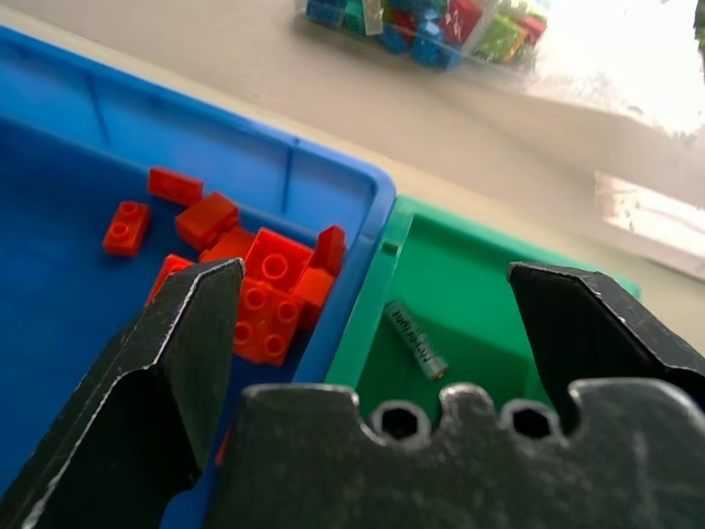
Query: If I'm looking through this camera, how far away is pixel (270,52)? Report lengths in cm. No need to be exact. Number only.
Result: 38
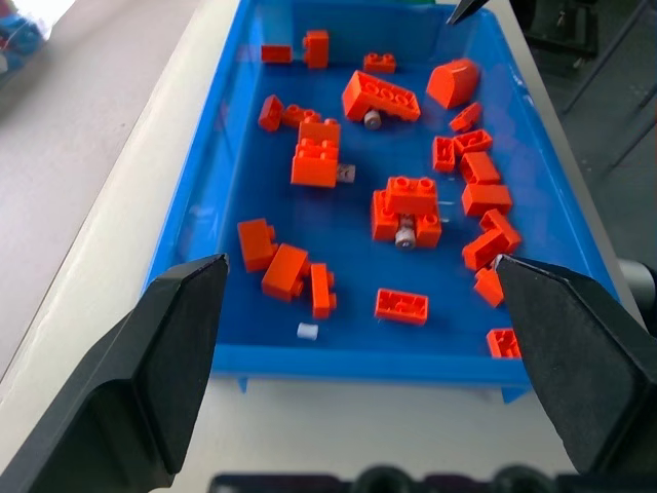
Query: If I'm looking through this camera, how far away is pixel (278,445)? Report lengths in cm. No need to be exact. Number only.
Result: 20
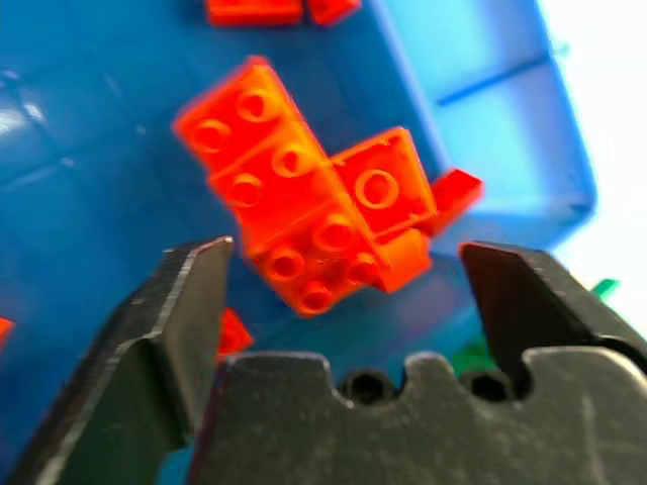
Query: If I'm looking through this camera, how far away is pixel (302,235)? Report lengths in cm. No need to be exact. Number only.
Result: 12
